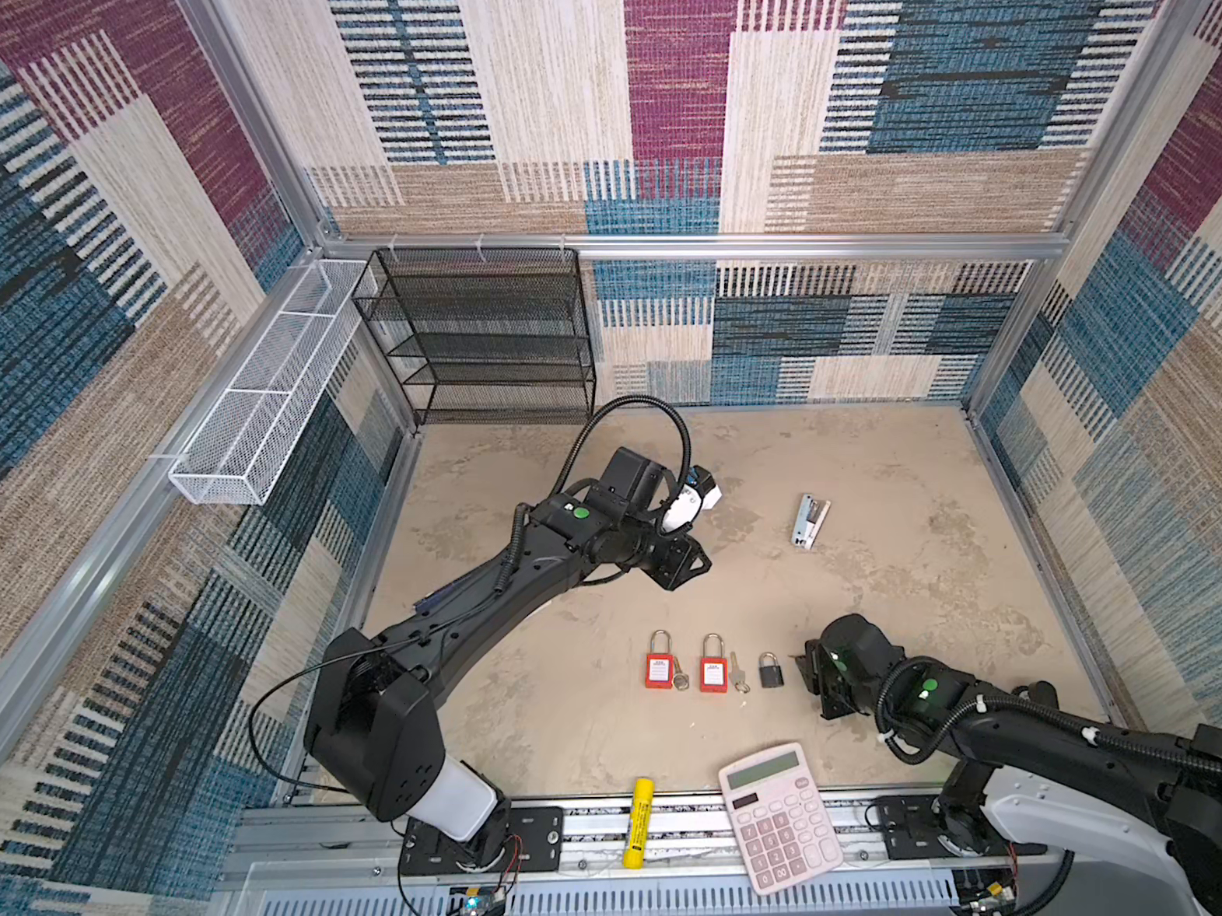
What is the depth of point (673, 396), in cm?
126.4
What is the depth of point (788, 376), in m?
1.24
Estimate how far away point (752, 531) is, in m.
1.05
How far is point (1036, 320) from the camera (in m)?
1.08
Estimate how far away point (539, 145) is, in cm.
86.0
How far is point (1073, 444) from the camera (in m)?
0.99
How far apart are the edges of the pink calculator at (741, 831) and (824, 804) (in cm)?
11.2
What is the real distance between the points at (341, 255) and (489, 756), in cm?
80.0
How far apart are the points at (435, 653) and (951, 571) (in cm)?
85.5
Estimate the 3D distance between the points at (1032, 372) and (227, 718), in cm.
137.4
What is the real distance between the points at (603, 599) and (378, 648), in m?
0.53
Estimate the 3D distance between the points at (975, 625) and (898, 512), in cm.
22.6
